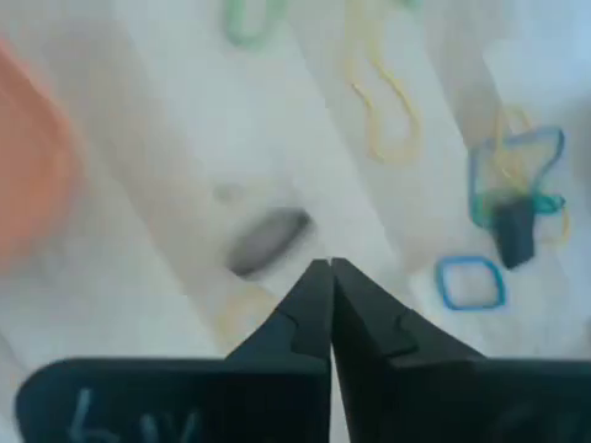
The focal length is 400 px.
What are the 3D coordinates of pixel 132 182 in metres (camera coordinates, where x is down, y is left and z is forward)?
(-0.022, 0.095, 0.230)

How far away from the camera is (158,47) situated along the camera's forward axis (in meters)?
0.232

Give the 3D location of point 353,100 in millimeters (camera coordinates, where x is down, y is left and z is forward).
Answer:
(-83, -40, 276)

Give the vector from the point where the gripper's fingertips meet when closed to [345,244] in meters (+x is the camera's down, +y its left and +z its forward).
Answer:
(-0.003, -0.027, 0.169)

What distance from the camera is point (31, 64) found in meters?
0.210

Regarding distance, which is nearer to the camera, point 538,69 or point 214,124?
point 214,124

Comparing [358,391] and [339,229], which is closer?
[358,391]

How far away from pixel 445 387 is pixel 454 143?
292 mm

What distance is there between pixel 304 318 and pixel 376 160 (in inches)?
8.83

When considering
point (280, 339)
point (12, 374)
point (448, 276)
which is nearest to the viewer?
point (280, 339)

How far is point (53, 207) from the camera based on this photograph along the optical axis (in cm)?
21.7

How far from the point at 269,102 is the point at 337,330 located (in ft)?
0.646

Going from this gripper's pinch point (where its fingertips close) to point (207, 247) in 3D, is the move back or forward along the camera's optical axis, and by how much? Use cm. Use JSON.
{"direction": "forward", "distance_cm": 13.7}

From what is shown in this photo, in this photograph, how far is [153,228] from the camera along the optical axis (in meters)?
0.235

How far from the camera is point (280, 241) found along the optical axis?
0.860ft

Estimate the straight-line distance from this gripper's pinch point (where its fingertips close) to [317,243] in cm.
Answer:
16.2

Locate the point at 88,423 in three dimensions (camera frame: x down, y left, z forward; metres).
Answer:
(0.018, 0.019, 0.035)

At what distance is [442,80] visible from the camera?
30.0 cm

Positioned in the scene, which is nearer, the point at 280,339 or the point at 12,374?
the point at 280,339

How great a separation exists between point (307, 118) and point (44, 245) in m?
0.174

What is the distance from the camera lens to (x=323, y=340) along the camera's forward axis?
0.067 metres

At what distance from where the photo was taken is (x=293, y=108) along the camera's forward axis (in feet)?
0.858

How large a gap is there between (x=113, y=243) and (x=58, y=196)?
0.127ft

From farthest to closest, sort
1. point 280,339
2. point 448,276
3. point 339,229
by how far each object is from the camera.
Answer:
point 448,276 > point 339,229 > point 280,339

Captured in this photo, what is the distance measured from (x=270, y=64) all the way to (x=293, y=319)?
21.7 cm

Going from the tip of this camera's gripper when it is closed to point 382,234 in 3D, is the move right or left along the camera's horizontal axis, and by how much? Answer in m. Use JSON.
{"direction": "right", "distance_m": 0.054}

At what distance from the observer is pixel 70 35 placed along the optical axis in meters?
0.216
